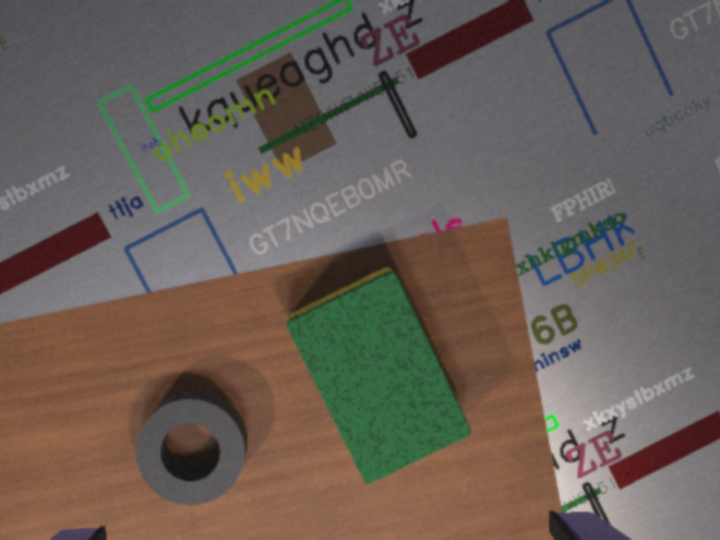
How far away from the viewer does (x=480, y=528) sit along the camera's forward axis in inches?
17.24

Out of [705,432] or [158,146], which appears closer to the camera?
[158,146]

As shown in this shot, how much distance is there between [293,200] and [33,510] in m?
0.227

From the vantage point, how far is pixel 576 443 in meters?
0.438

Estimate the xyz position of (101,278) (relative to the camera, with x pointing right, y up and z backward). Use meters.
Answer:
(-0.142, -0.005, -0.415)

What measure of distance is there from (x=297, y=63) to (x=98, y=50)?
10.7 centimetres

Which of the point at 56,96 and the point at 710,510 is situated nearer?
the point at 56,96

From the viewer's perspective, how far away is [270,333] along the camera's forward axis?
422mm

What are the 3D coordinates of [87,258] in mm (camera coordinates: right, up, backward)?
(-149, 6, -413)

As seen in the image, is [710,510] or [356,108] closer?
[356,108]

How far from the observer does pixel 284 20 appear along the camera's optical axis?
41.0cm

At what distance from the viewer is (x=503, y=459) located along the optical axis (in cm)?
43.6

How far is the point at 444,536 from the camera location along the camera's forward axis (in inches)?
17.21

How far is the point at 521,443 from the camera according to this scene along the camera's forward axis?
1.428 ft

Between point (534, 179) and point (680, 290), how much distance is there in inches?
4.11

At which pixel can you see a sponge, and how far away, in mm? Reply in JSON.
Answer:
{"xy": [378, 375], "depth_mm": 398}

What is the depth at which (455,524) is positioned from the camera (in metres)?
0.437

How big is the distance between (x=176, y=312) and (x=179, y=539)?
12.9 cm
